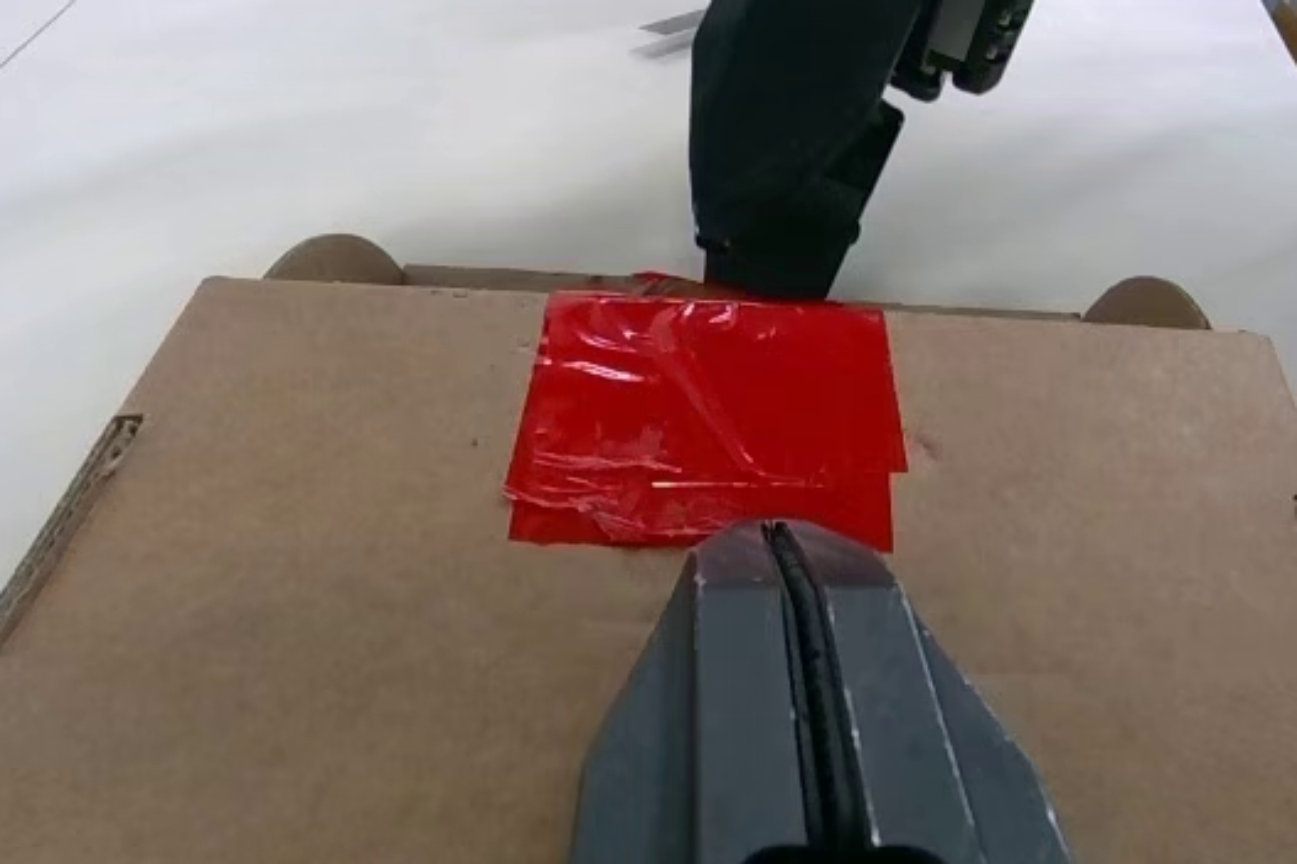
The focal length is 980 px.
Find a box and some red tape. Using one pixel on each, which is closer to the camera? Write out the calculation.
Box: at (267, 720), depth ~ 9.6 cm
Red tape: at (682, 419), depth ~ 11.8 cm
Compare the depths: 9.6 < 11.8
Closer to the camera: box
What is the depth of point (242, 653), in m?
0.101
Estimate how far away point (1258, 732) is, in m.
0.095
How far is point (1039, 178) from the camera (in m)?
0.243
